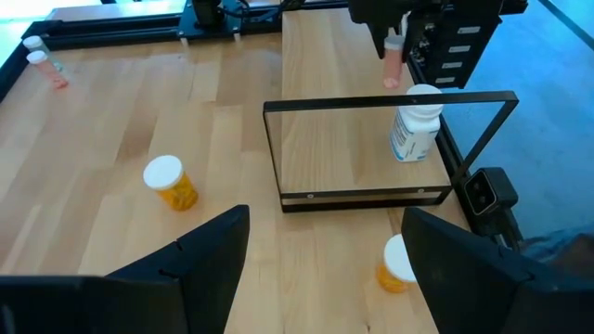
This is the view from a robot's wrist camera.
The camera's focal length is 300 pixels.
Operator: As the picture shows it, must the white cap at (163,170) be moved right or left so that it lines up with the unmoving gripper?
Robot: right
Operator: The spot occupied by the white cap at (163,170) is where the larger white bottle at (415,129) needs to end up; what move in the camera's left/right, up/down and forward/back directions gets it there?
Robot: 281mm left; 44mm down; 29mm forward
